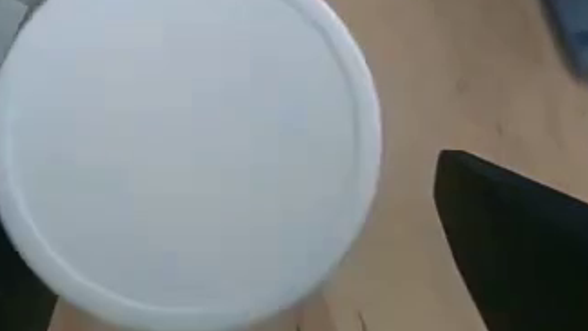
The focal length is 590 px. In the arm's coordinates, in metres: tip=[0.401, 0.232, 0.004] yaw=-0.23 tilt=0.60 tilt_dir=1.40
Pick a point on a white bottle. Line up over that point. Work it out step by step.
White bottle: pixel (183, 138)
Where the gripper would land: (278, 186)
Gap right in the picture ≈ -0.012 m
Gap up in the picture ≈ 0.001 m
Picture right, in the arm's axes = (cos(yaw), sin(yaw)) = (cos(-0.23), sin(-0.23)) = (0.974, -0.228)
Picture up, in the arm's axes = (-sin(yaw), cos(yaw)) = (0.228, 0.974)
Move = gap right × picture right + gap up × picture up = -0.012 × (0.974, -0.228) + 0.001 × (0.228, 0.974) = (-0.011, 0.004) m
Goal = tip + move = (0.401, 0.232) + (-0.011, 0.004) = (0.390, 0.236) m
Distance to move = √((-0.011)² + 0.004²) = 0.012 m
Lined up before the move (within 0.02 m)? 0.012 < 0.02, so yes
